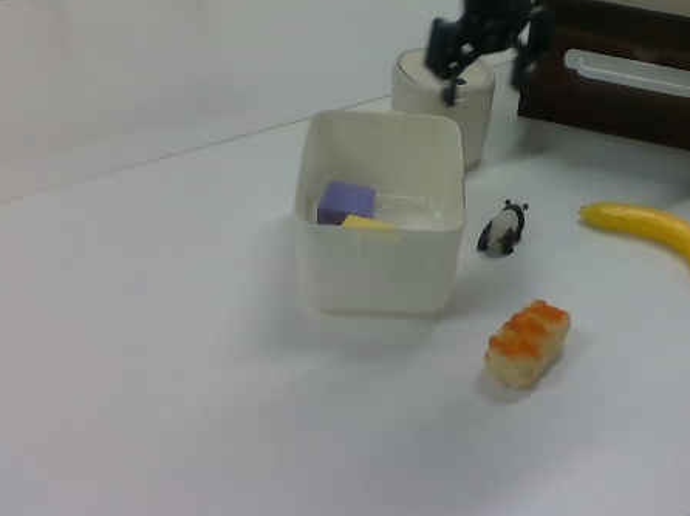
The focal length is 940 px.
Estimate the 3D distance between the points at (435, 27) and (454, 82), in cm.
6.7
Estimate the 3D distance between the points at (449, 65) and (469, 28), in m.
0.051
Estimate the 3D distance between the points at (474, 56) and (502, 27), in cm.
4.3
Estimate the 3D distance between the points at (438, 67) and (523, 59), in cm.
11.8
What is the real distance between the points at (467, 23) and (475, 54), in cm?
3.6
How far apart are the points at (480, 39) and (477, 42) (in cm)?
0.5
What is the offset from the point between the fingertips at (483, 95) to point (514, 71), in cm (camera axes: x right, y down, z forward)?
3.6, -2.7, 1.4
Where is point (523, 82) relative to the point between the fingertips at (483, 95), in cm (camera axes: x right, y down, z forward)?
4.6, -1.4, 0.6
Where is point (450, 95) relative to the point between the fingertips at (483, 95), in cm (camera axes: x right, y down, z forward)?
-3.6, 0.3, -3.8
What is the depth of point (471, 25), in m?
0.979
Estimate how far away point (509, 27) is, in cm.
100.4
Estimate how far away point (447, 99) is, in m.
1.030
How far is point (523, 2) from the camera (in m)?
0.961
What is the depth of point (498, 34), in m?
1.005
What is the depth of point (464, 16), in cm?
98.4
